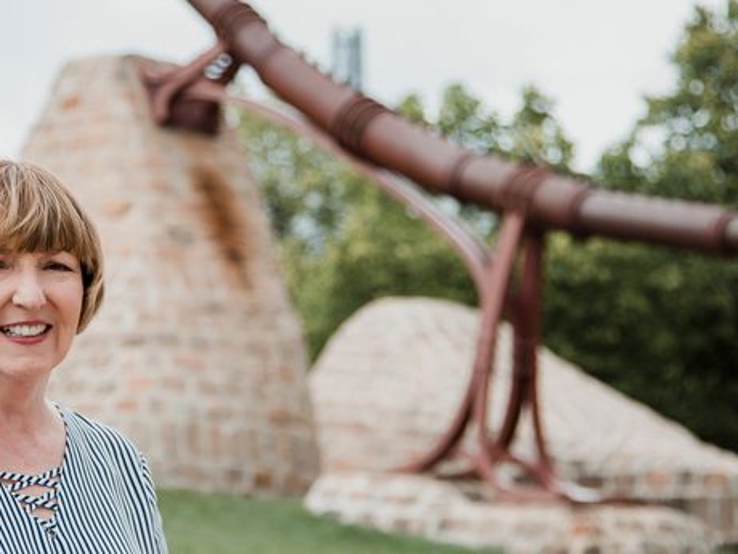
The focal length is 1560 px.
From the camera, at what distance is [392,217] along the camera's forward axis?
2946cm

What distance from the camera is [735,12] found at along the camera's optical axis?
26173mm

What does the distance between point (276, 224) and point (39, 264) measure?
36788 mm

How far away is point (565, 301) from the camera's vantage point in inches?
1028

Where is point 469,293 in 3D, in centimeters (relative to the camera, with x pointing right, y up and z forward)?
(176, -28, 2744)

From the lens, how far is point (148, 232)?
1295 centimetres

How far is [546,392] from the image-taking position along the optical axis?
54.6 feet

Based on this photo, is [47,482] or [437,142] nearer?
[47,482]

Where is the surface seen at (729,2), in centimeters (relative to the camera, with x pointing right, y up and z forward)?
(600, 457, 2625)

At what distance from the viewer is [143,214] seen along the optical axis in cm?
1302

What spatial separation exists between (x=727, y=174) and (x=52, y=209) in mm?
24430

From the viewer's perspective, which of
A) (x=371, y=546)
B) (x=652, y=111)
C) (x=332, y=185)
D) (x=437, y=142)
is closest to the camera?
(x=371, y=546)

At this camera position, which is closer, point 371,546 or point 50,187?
point 50,187

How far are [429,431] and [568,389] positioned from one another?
6.81 feet

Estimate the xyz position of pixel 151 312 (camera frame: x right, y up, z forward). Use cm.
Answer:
(-178, -29, 1271)

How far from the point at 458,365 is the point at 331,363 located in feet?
4.81

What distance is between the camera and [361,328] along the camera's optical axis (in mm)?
17093

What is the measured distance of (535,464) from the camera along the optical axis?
39.0 ft

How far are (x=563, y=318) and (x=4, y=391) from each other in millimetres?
24584

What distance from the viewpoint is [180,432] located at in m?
12.3

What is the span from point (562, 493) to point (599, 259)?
1484cm

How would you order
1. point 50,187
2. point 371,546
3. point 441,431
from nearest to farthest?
point 50,187 → point 371,546 → point 441,431

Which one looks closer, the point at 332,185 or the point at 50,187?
the point at 50,187
